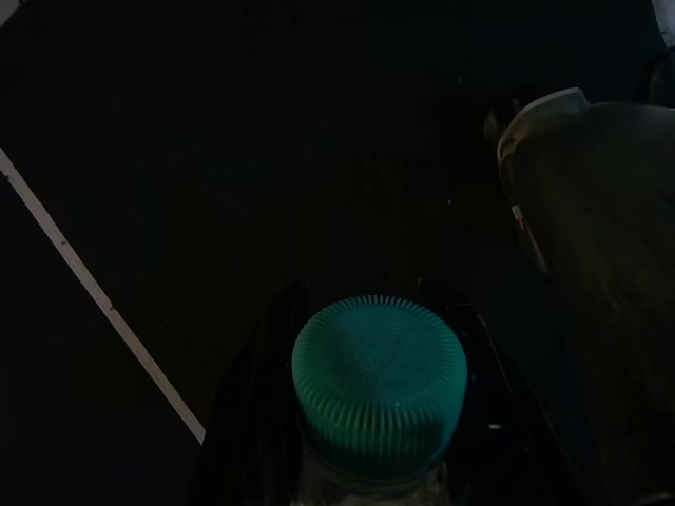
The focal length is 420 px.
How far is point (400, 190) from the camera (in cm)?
43.6
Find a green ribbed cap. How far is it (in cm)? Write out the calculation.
Position in the image: (381, 364)
Edges: (379, 296), (379, 478)
Size in the image = 478 - 296 = 182 px
True size ≈ 3.0 cm
Depth = focal length · true size / size in the image = 420 · 3.0 / 182 = 6.9 cm
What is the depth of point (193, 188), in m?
0.455
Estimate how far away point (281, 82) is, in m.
0.431
